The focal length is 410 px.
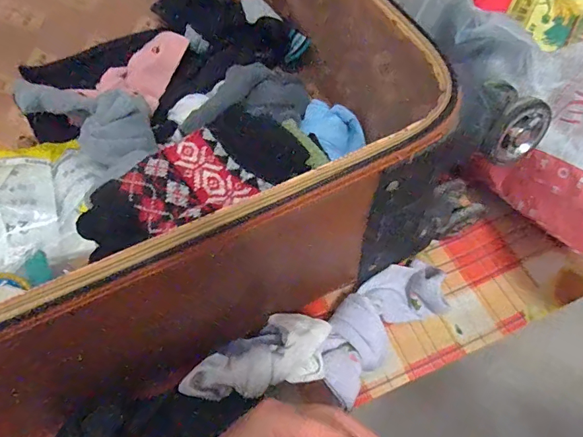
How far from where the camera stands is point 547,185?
34.9cm

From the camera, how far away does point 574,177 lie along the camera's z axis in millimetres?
325

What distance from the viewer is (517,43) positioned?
1.010ft

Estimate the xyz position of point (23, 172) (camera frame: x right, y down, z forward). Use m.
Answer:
(-0.285, -0.048, 0.436)

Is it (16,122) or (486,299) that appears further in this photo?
(16,122)

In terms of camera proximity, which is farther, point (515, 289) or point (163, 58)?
point (163, 58)

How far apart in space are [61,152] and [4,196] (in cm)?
7.3

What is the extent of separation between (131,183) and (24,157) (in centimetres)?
21.9

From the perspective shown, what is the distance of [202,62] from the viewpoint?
1.593ft

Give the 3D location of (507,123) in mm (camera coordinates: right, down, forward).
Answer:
(154, -68, 298)

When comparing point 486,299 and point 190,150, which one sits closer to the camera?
point 190,150

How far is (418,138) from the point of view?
0.832ft

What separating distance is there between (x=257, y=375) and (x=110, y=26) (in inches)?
16.97

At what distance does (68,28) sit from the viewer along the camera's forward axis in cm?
47.2

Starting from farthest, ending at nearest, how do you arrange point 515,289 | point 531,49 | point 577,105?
point 515,289
point 577,105
point 531,49

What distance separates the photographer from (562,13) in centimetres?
57.3

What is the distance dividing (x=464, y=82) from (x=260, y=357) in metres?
0.276

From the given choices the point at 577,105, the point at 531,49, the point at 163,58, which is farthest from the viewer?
the point at 163,58

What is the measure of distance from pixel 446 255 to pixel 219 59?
0.337 m

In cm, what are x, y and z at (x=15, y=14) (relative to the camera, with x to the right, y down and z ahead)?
(-29.4, -21.7, 43.9)

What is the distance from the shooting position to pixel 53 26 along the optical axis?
463 mm

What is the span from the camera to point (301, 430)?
0.789 ft
